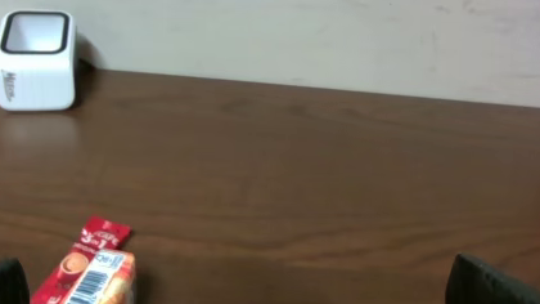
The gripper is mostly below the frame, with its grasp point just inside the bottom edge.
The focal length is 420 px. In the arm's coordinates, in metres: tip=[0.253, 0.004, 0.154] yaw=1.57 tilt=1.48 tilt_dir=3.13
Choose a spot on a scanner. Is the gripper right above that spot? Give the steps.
Scanner: at (32, 59)
Going straight down, the gripper lands: below the image
Error right in the image: about -0.214 m
Error up in the image: about 0.374 m
Image right, in the arm's axes = (cos(yaw), sin(yaw)) = (cos(1.57), sin(1.57)) = (0.001, 1.000)
Image up, in the arm's axes = (-sin(yaw), cos(yaw)) = (-1.000, 0.001)
Move = error right * image right + error up * image up = -0.214 * (0.001, 1.000) + 0.374 * (-1.000, 0.001) = (-0.374, -0.214) m
Goal = tip + move = (0.253, 0.004) + (-0.374, -0.214) = (-0.121, -0.210) m
Distance to move = sqrt((-0.374)^2 + (-0.214)^2) = 0.431 m
Lined up (within 0.02 m)? 0.431 >= 0.02, so no
